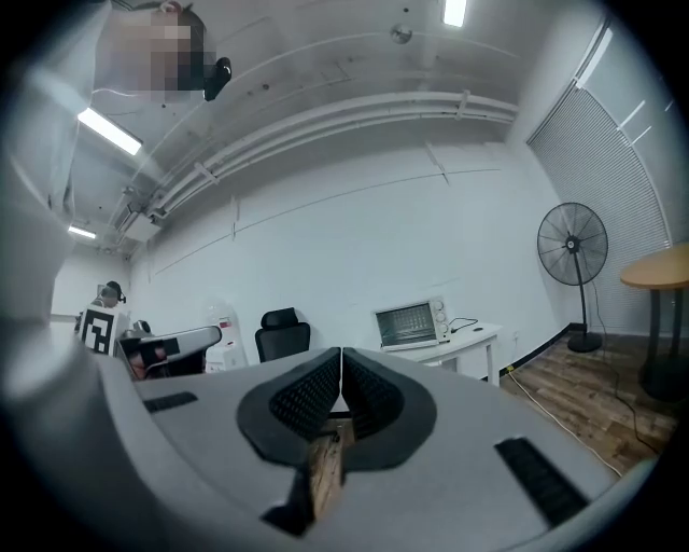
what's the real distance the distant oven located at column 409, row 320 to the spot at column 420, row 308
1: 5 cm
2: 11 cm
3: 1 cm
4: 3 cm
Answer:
2
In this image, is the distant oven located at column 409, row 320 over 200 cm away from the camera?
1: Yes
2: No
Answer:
2
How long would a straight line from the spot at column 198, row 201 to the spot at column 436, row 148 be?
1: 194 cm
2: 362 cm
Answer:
2
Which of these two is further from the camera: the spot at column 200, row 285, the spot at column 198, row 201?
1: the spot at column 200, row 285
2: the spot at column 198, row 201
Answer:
2
